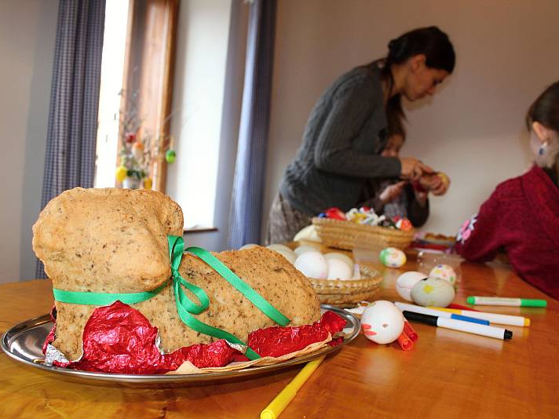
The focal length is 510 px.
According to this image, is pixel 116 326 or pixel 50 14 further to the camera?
pixel 50 14

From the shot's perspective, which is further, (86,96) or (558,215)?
(86,96)

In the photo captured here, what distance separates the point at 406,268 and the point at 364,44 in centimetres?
313

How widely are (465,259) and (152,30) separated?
7.89ft

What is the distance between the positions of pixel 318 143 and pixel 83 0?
1217 millimetres

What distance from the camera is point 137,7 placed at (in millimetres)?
3081

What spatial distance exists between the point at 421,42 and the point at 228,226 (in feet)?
7.12

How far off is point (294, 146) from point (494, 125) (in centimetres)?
152

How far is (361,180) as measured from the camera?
2090 mm

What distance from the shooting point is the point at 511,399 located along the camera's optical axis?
0.45 meters

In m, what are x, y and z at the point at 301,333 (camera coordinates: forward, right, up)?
(0.48, 0.02, -0.12)

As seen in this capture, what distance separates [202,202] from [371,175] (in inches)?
79.9

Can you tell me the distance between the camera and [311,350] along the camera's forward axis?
0.47 meters

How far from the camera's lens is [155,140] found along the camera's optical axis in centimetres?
324

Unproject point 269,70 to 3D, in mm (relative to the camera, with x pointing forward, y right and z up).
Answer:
(3889, -74, 1054)

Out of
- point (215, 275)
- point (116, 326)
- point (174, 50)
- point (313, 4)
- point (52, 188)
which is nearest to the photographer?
point (116, 326)

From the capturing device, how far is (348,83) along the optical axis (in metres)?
1.88

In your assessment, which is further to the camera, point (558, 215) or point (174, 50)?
point (174, 50)

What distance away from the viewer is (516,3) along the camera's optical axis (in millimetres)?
3665

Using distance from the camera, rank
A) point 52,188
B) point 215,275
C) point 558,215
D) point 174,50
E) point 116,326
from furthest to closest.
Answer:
1. point 174,50
2. point 52,188
3. point 558,215
4. point 215,275
5. point 116,326

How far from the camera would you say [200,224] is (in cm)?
373

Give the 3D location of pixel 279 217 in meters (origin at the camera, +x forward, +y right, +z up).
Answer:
(2.04, 0.00, -0.03)

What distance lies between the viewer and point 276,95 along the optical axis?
425cm
